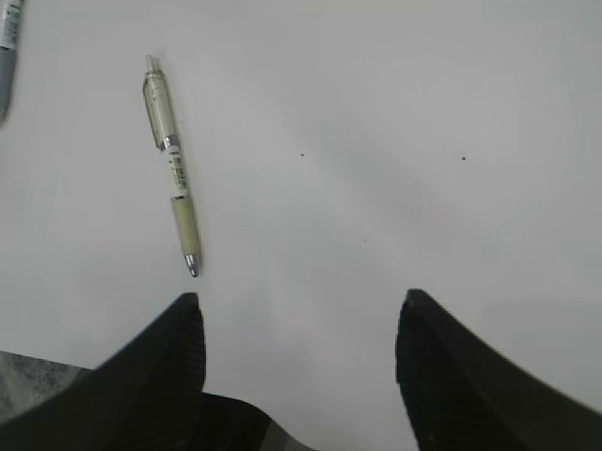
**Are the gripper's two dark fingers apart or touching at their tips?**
Apart

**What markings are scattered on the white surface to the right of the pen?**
Small dark specks

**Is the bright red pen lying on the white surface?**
The pen lying on the white surface is a pale yellow-green, not bright red.

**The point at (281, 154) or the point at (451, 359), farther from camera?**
point at (281, 154)

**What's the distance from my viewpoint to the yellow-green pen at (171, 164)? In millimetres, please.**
307

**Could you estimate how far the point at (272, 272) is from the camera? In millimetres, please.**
315

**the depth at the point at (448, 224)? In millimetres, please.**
297

